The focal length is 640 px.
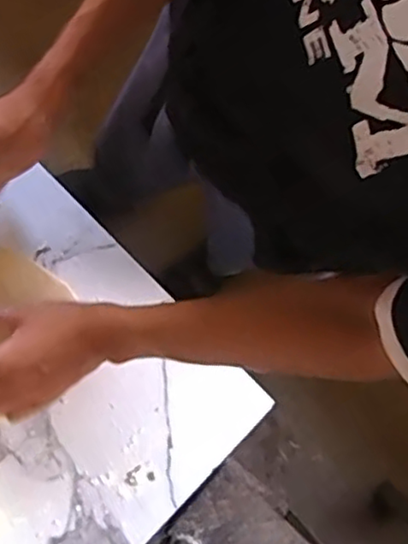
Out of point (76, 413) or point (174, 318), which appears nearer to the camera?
point (174, 318)

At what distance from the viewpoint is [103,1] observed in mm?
444

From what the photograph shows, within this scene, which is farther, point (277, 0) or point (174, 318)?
point (174, 318)

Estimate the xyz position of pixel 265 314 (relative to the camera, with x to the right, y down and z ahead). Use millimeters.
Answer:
(42, 28, 456)

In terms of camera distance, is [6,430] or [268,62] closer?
[268,62]

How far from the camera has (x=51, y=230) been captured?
0.626 meters

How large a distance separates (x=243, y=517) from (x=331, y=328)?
1.678 ft

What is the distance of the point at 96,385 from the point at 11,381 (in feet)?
0.343

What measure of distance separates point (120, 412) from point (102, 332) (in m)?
0.125

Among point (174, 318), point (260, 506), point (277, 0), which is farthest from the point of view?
point (260, 506)

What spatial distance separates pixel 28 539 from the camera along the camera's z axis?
1.999ft

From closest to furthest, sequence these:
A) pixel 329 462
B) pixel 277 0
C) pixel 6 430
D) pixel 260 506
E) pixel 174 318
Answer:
pixel 277 0 < pixel 174 318 < pixel 6 430 < pixel 260 506 < pixel 329 462

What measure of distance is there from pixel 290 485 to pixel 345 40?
4.071ft

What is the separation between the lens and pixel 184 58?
564 millimetres

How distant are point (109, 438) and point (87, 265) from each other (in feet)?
0.547

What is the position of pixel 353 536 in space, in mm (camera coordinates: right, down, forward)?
(305, 544, 1430)

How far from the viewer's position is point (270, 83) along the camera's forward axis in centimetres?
45.0

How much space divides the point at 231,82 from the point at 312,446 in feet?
3.817

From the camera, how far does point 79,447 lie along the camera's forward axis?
24.48 inches

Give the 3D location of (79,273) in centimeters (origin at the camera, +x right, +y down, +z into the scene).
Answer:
(-12.4, 0.0, 62.5)

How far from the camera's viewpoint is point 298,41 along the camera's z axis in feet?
1.319

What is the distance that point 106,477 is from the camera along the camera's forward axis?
24.55 inches

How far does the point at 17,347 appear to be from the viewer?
0.537 metres
